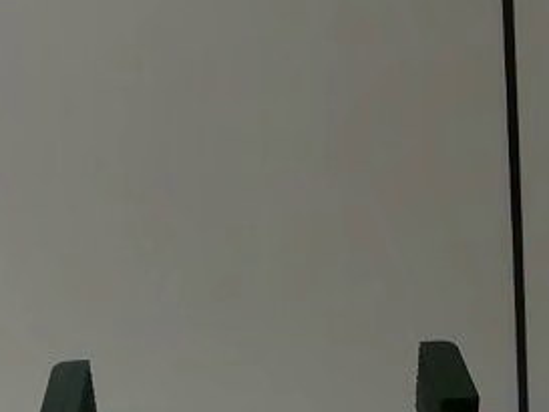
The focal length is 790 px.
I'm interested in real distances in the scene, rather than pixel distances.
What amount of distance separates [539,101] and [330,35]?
0.09 meters

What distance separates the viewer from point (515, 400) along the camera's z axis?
0.36 metres

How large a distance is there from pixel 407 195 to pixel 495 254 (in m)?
0.04

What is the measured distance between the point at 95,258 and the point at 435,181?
0.17 m

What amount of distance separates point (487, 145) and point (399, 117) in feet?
0.12

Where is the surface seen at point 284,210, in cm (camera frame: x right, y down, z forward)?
(0.4, 0.1, 35.6)

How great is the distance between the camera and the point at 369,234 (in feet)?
1.15

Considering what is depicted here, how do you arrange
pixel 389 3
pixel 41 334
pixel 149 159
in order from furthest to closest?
1. pixel 41 334
2. pixel 149 159
3. pixel 389 3

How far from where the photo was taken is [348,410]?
391 millimetres

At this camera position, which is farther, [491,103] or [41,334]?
[41,334]

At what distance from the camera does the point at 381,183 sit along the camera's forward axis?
0.34 m

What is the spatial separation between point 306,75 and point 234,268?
10.1cm

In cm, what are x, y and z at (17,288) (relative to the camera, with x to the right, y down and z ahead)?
(-13.6, 4.3, 41.5)

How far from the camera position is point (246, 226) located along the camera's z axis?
0.36m

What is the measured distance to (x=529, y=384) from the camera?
1.182ft

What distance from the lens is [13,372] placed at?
0.44 meters

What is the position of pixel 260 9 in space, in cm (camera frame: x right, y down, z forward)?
(-0.6, -8.1, 32.1)

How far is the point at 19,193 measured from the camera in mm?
390

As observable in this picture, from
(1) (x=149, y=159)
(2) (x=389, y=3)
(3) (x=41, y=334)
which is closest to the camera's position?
(2) (x=389, y=3)

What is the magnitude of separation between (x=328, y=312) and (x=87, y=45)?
0.538 ft

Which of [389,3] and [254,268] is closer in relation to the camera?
[389,3]

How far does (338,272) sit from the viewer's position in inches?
14.25

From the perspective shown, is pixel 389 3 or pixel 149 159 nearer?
pixel 389 3
